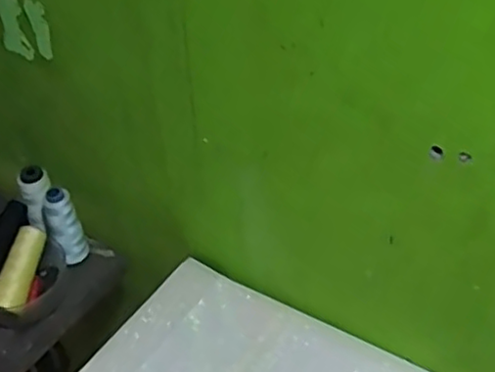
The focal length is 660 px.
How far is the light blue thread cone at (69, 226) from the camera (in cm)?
86.0
